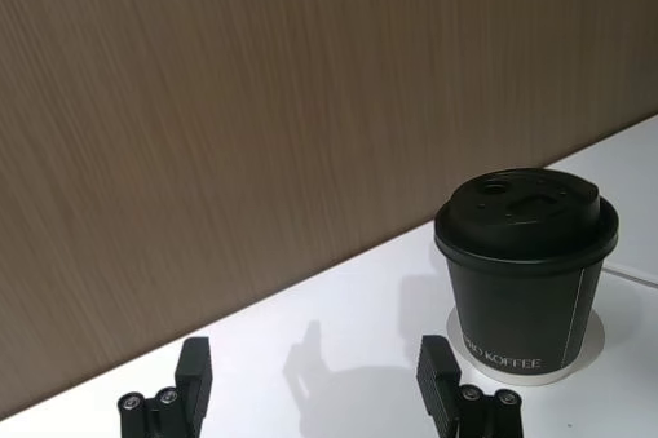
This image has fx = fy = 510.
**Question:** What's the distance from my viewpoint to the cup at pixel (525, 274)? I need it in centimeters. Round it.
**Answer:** about 22 cm

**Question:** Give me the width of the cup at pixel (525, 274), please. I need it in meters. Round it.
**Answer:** about 0.08 m

